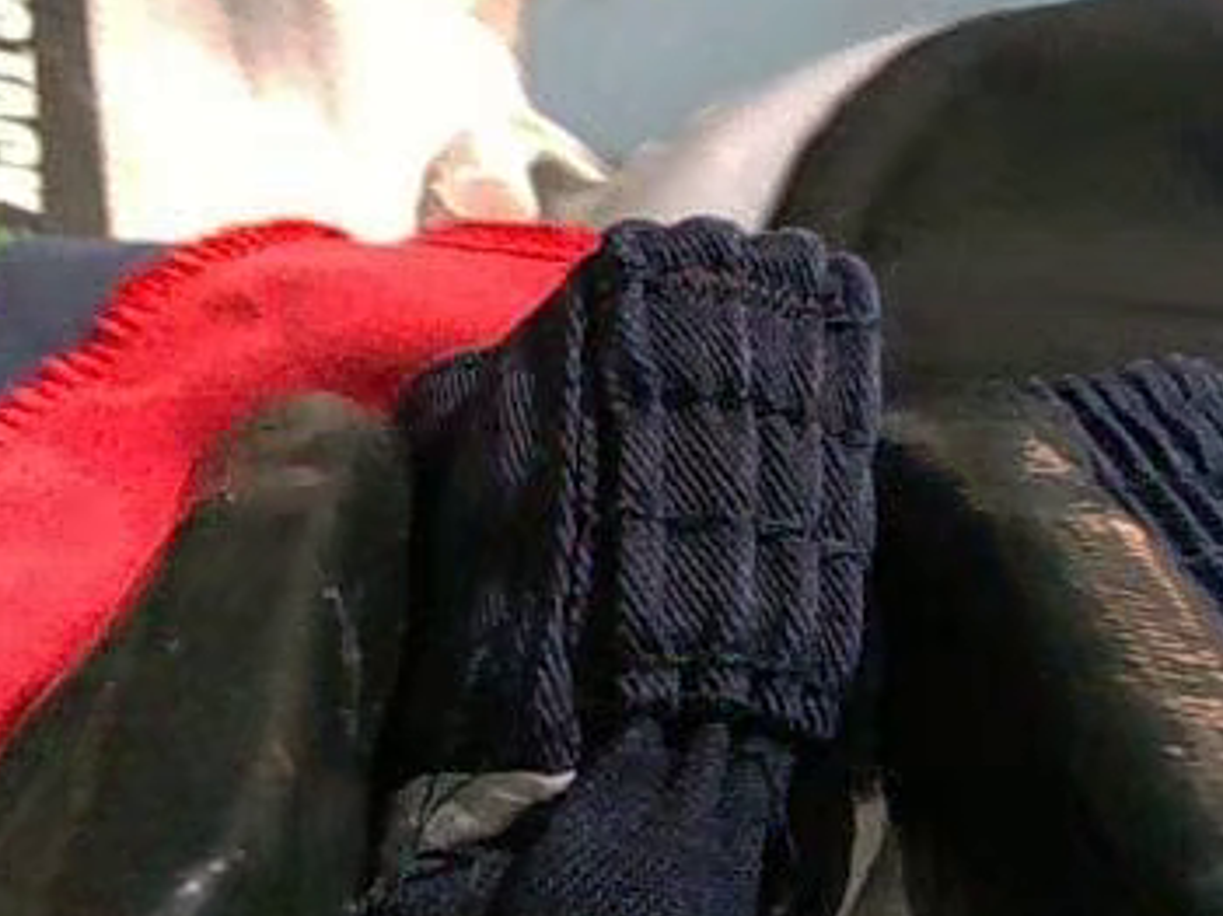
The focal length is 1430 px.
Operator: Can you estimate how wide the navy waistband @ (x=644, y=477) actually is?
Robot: 2.8 centimetres
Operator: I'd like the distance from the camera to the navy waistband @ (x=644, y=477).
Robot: 7.7 centimetres
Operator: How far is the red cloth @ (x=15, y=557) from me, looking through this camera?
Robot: 10.9 centimetres
